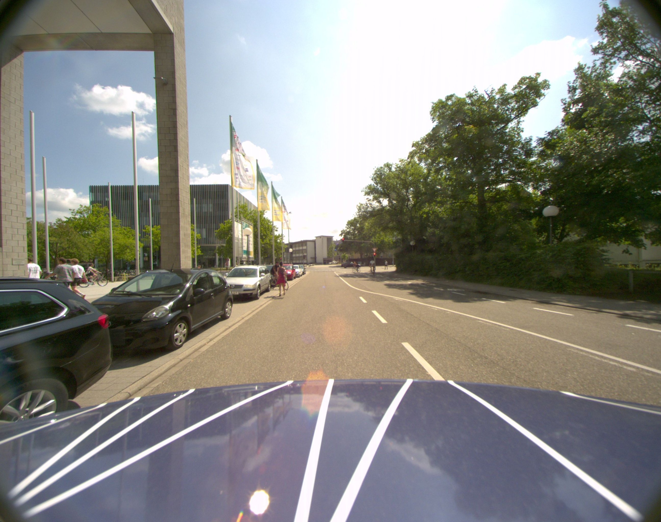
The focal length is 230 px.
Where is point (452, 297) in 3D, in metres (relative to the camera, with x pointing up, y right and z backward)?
(-1.54, 5.49, -10.52)

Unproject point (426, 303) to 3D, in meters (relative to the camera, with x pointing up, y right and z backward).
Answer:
(-1.55, 3.68, -9.00)

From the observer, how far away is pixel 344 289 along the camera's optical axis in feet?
45.7

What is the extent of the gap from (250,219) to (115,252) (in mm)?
18037

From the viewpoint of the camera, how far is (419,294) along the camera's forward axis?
11549 mm

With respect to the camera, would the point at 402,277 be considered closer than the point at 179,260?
No

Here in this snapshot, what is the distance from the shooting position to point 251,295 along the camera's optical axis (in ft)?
31.1

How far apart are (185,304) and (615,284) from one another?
1518 centimetres

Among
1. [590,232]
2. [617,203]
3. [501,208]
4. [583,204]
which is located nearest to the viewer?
[617,203]

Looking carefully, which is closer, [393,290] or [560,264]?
[560,264]

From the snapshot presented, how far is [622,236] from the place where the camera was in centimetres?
1162

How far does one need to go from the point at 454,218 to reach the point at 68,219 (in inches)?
2232

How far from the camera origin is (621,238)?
1187cm

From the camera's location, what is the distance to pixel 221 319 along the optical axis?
6.16m

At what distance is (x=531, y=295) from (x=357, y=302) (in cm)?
776

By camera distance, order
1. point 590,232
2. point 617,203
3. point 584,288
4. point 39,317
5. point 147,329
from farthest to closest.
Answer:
point 590,232 > point 617,203 > point 584,288 > point 147,329 > point 39,317

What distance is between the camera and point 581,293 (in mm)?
9248

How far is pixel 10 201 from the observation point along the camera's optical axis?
7651 millimetres

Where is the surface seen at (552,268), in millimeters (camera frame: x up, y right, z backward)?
(-215, 9492, -9992)

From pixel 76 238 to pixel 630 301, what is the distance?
39.9m

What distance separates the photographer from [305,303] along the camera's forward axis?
9.75 m

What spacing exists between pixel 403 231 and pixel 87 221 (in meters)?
51.9

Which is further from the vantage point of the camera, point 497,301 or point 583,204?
point 583,204
